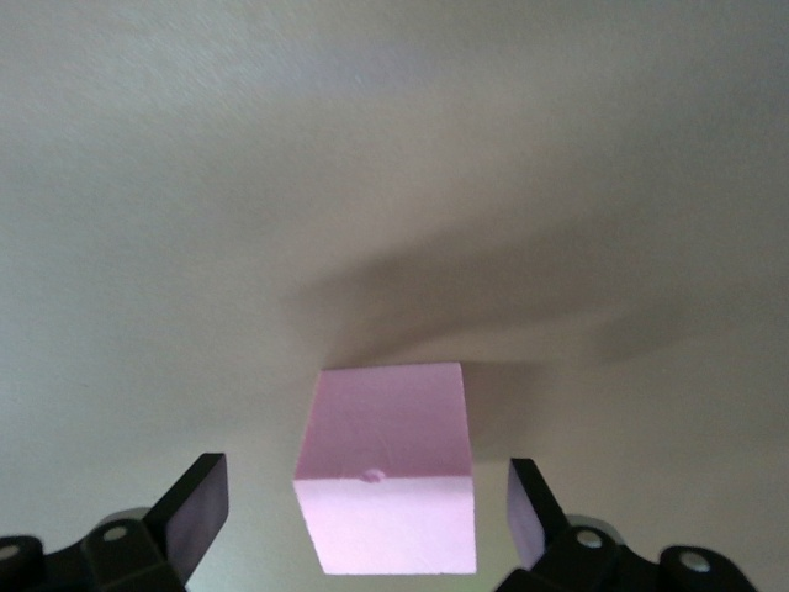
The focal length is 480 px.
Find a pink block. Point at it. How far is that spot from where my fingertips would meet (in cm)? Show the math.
Where the fingertips would meet: at (368, 482), depth: about 16.4 cm
Pink block: at (382, 481), depth: about 15.8 cm
Ahead = object depth - fingertip depth = 15.8 - 16.4 = -0.6 cm
Right of the fingertips: about 0.5 cm
Down from the fingertips: about -0.3 cm
Distance = sqrt(ahead^2 + right^2 + down^2) = sqrt((-0.6)^2 + 0.5^2 + (-0.3)^2) = 0.8 cm
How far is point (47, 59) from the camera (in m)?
0.15
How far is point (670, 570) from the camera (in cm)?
9.4
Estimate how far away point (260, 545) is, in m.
0.28
